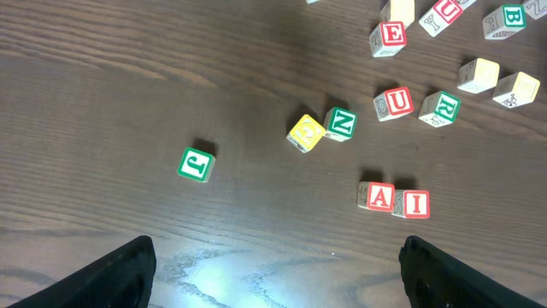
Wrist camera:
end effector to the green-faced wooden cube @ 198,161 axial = 18.6 centimeters
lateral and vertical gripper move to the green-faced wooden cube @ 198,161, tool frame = Left by 8.0 centimeters, down by 6.2 centimeters
